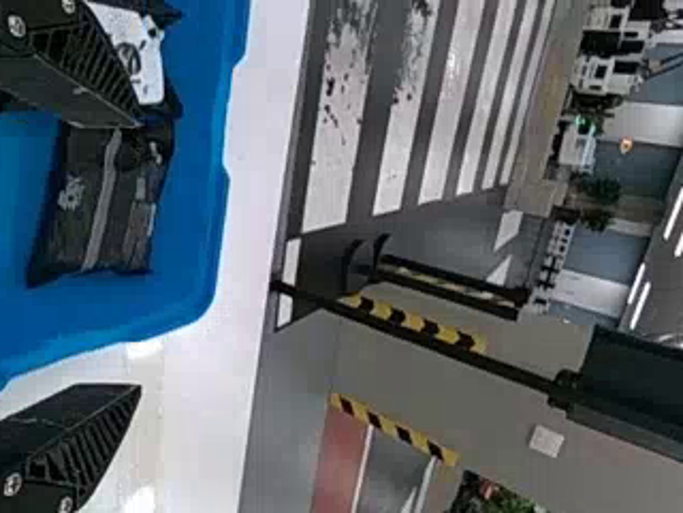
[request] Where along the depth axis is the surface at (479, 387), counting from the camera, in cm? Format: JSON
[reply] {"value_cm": 238.5}
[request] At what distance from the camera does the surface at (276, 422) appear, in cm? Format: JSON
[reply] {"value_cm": 236.7}
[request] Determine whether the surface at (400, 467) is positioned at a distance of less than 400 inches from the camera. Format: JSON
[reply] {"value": true}
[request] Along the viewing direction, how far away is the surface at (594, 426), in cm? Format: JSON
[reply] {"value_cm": 155.7}
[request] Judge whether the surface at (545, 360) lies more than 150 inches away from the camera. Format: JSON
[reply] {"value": false}
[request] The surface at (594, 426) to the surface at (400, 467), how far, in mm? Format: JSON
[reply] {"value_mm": 3916}
